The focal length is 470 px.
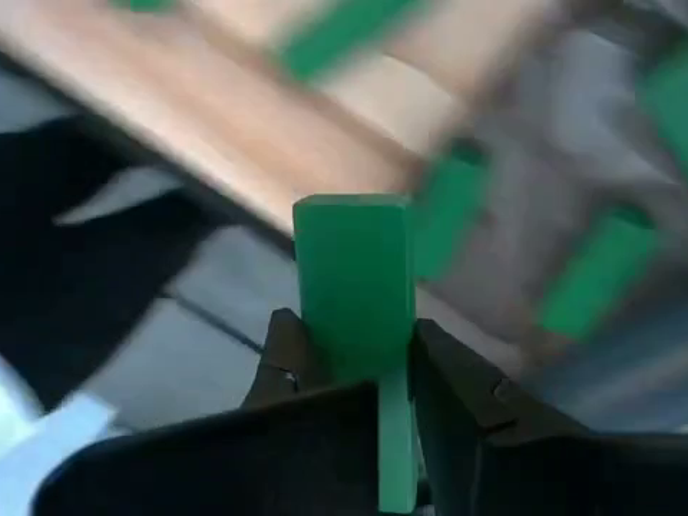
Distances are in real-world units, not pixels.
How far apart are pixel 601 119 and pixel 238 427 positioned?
0.204 meters

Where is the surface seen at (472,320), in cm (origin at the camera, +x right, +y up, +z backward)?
(8.0, -3.9, -28.4)

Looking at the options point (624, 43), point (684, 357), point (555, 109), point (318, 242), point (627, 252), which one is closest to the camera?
point (318, 242)

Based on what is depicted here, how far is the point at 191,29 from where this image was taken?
23.7 centimetres

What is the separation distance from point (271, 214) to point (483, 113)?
0.475ft

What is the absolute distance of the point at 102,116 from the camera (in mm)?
298

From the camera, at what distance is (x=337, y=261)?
9.1cm

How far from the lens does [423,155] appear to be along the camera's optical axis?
0.232 meters

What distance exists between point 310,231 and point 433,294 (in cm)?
20.4

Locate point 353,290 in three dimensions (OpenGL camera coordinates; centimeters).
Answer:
(0.2, -0.6, -9.2)

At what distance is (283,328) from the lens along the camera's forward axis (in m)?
0.091

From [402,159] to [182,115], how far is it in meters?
0.132

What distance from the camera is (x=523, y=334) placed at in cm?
27.5

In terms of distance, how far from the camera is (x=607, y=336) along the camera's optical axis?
0.828 ft

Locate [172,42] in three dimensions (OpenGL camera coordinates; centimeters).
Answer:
(-8.9, 11.3, -24.6)

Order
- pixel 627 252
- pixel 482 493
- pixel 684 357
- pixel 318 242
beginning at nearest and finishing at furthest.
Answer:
pixel 482 493 → pixel 318 242 → pixel 627 252 → pixel 684 357

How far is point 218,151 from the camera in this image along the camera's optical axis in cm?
28.0

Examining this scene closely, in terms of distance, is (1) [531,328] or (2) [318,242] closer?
(2) [318,242]

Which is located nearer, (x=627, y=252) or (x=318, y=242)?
(x=318, y=242)

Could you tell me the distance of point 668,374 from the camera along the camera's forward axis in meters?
0.250

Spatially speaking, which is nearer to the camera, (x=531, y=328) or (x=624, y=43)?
(x=624, y=43)

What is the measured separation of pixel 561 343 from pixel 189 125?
0.253 m

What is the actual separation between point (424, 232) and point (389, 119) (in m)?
0.064
